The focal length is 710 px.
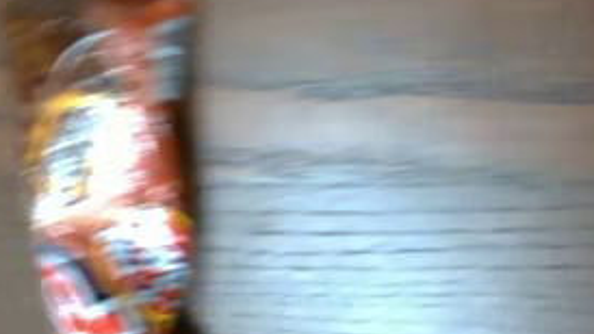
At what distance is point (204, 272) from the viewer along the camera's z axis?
0.19m

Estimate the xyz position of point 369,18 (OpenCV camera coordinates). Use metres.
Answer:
(0.014, -0.030, 0.150)

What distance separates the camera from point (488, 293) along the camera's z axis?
0.559 ft

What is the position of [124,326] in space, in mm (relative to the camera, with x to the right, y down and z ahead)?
(-42, 39, 167)

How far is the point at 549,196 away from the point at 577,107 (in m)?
0.02

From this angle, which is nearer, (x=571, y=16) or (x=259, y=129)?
(x=571, y=16)

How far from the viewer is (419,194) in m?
0.16

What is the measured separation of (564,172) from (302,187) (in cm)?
5.7

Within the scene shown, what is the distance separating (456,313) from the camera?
17.5 cm

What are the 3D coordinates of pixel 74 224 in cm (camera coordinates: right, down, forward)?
(-5.2, 1.3, 16.0)

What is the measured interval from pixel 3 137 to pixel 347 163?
0.308 feet

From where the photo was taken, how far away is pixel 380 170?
0.16m

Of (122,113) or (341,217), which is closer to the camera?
(122,113)

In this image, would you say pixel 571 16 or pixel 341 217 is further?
pixel 341 217

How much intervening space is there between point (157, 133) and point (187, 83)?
0.69 inches

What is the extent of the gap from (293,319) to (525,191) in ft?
0.22

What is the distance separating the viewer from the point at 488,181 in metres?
0.16

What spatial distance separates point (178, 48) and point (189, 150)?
0.03m

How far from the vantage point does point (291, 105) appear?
0.530 feet

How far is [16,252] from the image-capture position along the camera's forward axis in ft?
0.66

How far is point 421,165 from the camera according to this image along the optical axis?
6.34 inches
